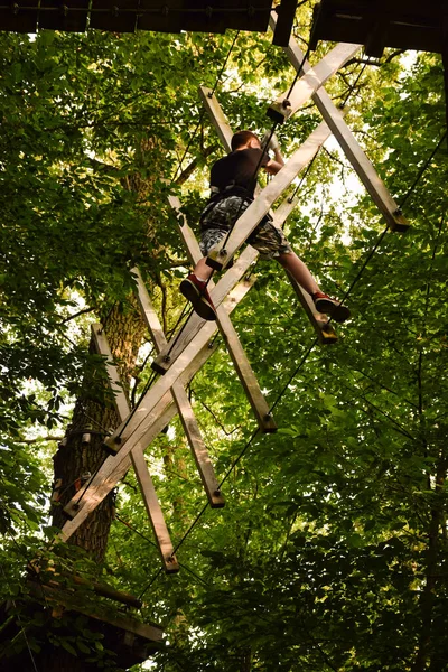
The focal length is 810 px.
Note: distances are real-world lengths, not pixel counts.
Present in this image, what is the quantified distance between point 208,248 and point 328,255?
5.31 meters

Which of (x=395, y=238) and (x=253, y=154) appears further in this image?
(x=395, y=238)

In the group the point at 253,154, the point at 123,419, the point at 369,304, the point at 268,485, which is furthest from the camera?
the point at 268,485

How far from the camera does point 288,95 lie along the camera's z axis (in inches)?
190

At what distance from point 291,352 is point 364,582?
12.5 feet

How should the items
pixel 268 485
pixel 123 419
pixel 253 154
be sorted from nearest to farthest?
pixel 253 154, pixel 123 419, pixel 268 485

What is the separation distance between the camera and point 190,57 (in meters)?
8.60

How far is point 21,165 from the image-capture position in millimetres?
6766

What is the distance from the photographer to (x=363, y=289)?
848 centimetres

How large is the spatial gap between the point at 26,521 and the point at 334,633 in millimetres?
2508

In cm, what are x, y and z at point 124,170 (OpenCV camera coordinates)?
(-99, -165, 816)

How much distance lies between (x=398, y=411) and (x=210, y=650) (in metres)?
3.54

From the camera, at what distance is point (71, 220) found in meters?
6.95

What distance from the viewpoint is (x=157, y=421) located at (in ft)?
21.8

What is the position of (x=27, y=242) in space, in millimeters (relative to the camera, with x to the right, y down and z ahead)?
(-1580, -752, 6551)

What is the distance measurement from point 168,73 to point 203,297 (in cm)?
426

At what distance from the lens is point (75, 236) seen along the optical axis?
6.81 metres

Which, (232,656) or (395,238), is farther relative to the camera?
(395,238)

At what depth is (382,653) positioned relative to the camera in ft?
19.9

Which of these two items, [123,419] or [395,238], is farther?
[395,238]

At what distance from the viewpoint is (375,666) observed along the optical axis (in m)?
6.00

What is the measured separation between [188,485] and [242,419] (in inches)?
86.7

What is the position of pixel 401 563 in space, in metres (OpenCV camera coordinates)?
(1.42, 1.82, 6.52)
